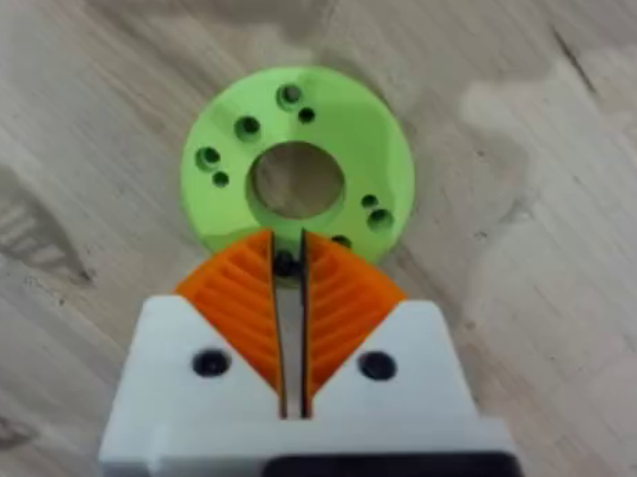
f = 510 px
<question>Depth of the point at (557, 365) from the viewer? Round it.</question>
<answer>0.25 m</answer>
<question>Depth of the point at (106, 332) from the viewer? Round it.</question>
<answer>0.24 m</answer>
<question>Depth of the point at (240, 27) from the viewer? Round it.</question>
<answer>0.19 m</answer>
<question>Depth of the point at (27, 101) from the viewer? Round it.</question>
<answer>0.20 m</answer>
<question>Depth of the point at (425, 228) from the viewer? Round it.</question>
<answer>0.22 m</answer>
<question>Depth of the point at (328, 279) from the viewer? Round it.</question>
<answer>0.17 m</answer>
